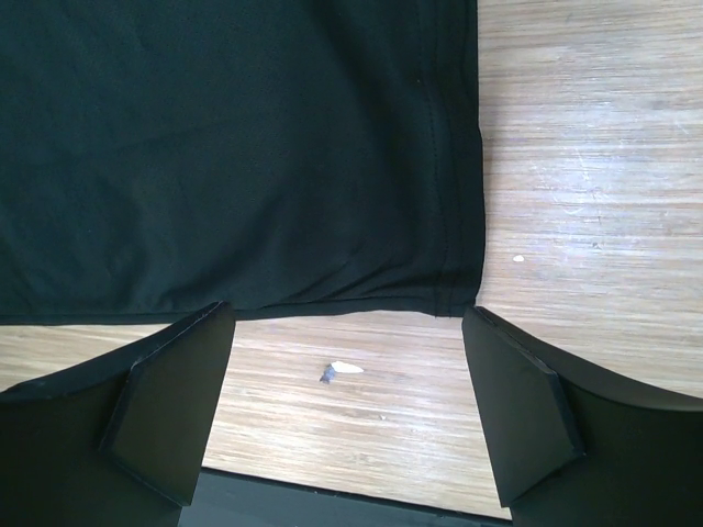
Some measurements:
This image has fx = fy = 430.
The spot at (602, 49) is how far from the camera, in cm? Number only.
15.0
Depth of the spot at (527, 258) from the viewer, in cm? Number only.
18.4
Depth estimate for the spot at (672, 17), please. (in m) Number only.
0.142
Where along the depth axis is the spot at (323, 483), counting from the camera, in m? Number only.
0.266
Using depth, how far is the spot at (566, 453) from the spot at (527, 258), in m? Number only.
0.117
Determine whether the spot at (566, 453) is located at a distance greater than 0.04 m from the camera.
Yes.
